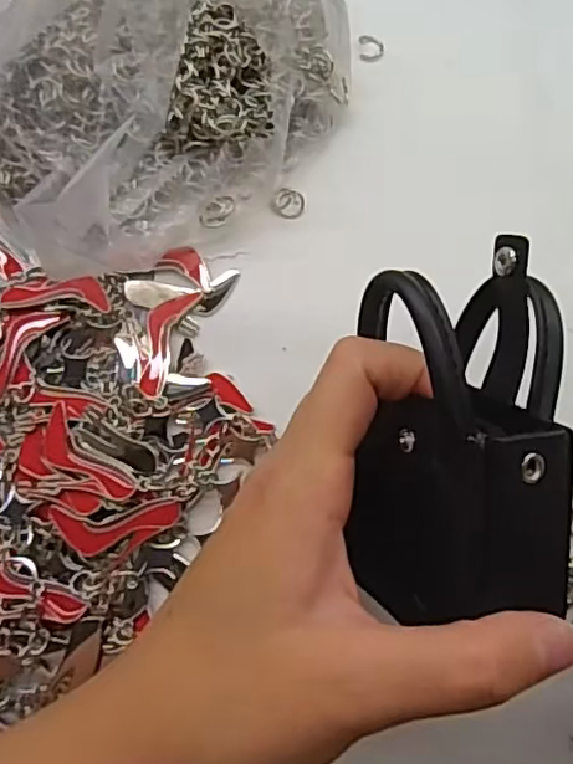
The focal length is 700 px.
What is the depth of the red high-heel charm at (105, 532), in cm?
26.1
